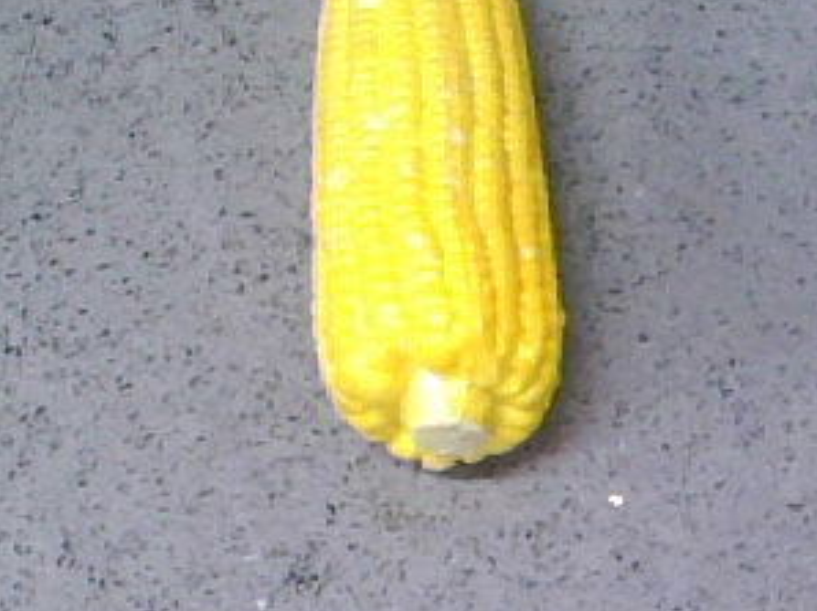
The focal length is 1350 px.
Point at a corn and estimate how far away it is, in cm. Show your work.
Location: (434, 160)
Edges: (312, 165), (545, 159)
Size in the image = √((545 - 312)² + (165 - 159)²) = 233 px
Physical size ≈ 4.9 cm
Depth = focal length · physical size / size in the image = 1350 · 4.9 / 233 = 28.4 cm
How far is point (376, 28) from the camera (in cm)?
28.9
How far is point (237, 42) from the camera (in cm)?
34.6
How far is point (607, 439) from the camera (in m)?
0.295
